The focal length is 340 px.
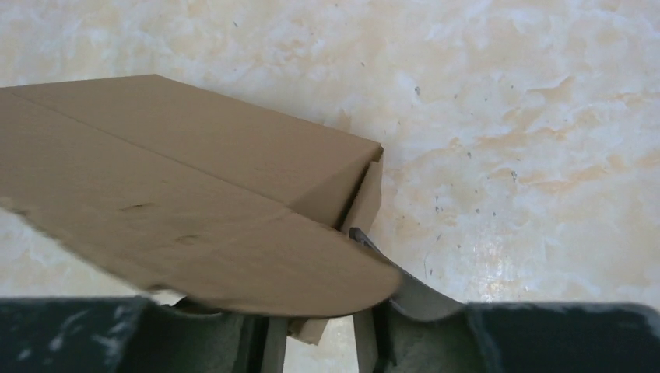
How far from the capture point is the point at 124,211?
0.292ft

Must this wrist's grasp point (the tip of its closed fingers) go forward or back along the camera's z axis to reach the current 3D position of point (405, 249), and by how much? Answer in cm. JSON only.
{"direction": "forward", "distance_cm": 7.3}

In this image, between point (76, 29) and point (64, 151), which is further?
point (76, 29)

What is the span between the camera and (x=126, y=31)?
0.29m

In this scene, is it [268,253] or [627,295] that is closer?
[268,253]

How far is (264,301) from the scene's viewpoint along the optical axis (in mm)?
67

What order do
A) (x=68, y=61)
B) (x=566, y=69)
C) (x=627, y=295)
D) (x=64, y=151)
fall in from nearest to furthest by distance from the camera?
1. (x=64, y=151)
2. (x=627, y=295)
3. (x=566, y=69)
4. (x=68, y=61)

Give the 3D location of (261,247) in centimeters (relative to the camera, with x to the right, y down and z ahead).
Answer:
(-1.7, 1.5, 8.5)

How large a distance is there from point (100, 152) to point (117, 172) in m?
0.02

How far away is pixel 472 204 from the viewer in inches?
8.52

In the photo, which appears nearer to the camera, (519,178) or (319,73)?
(519,178)

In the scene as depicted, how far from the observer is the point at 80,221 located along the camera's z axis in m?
0.08

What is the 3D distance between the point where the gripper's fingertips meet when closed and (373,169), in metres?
0.05

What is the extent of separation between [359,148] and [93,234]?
128 millimetres

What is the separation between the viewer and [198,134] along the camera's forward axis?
152 millimetres

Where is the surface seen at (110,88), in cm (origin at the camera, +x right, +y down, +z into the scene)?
(-13.1, -6.0, 19.9)

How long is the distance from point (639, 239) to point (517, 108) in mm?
104

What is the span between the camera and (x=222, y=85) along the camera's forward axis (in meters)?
0.27

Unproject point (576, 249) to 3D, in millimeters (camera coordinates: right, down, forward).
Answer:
(148, 37, 200)

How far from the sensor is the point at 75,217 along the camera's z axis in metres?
0.08

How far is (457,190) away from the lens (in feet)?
0.72

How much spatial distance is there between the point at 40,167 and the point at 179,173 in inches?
1.60

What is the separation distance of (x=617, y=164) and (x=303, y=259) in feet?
0.72

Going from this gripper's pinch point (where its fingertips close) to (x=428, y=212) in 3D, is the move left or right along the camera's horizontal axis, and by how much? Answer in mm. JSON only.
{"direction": "right", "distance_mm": 69}

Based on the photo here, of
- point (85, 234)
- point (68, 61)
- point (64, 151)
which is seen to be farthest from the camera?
point (68, 61)

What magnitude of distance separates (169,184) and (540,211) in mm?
208

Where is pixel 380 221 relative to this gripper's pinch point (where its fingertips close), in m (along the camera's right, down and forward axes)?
(0.038, 0.001, 0.078)
